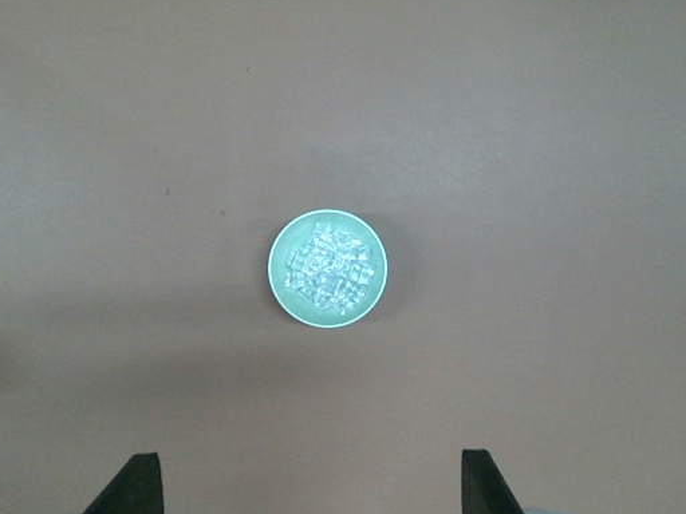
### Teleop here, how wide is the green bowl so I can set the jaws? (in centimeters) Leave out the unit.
13.5

